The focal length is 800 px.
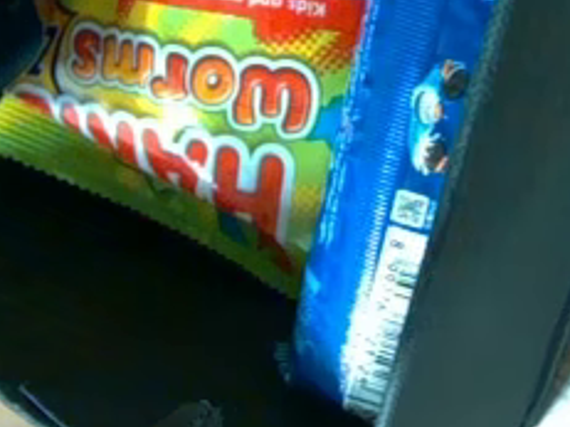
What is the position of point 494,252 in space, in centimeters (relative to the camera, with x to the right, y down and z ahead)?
(3.2, 0.6, 11.9)

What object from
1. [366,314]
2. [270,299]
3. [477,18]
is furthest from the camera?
[270,299]

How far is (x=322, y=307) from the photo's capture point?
16.7 cm

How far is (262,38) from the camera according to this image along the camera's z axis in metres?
0.180

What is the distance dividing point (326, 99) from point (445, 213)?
8.0cm

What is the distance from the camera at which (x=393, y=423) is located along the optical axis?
0.114 meters

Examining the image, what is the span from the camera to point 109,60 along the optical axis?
201mm

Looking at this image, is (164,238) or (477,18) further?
(164,238)

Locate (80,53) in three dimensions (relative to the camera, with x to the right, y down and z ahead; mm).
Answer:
(-50, -40, 208)

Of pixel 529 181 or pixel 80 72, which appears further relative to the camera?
pixel 80 72

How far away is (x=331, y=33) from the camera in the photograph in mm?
173

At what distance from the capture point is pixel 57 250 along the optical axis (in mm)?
215

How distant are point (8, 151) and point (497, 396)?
0.150m

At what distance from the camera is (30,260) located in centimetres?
21.0

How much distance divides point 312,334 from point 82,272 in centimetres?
6.7

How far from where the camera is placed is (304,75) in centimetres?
17.7

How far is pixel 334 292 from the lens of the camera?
16.4cm

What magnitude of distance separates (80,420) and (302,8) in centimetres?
9.5

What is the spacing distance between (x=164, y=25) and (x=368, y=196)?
0.070 m

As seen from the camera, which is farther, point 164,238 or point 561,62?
point 164,238

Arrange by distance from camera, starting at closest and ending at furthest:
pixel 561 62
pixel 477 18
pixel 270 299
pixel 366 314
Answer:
pixel 561 62 < pixel 477 18 < pixel 366 314 < pixel 270 299

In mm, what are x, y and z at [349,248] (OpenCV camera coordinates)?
(13, 7, 159)

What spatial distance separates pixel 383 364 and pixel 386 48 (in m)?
0.062
